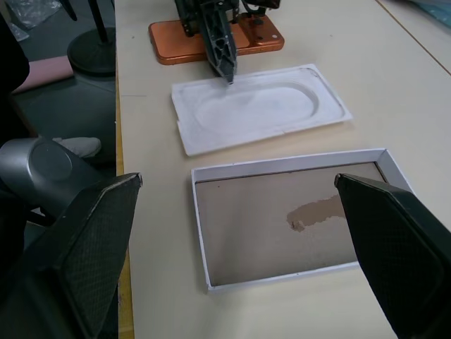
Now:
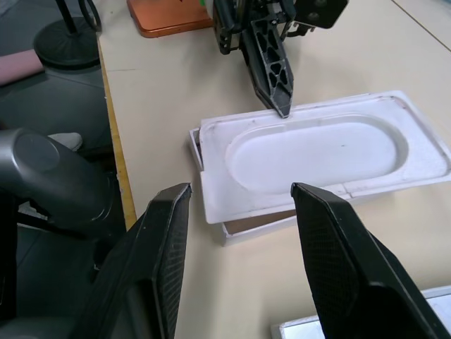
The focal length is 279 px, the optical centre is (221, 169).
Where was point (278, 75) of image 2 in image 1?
moved
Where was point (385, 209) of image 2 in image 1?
hidden
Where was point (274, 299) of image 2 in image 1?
out of view
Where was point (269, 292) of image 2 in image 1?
out of view
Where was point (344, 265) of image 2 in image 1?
on the gripper
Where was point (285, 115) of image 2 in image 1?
moved
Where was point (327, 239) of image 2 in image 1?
on the gripper
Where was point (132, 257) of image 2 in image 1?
on the gripper
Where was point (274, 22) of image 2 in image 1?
moved
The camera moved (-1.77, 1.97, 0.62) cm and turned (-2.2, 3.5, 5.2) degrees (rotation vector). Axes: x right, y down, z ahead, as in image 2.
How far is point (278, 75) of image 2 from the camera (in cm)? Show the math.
Match in image 1: it moved, so can't triangulate
Depth ≈ 20.0 cm
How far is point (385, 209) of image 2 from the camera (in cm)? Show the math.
Match in image 1: hidden, so can't triangulate
Depth ≈ 18.7 cm
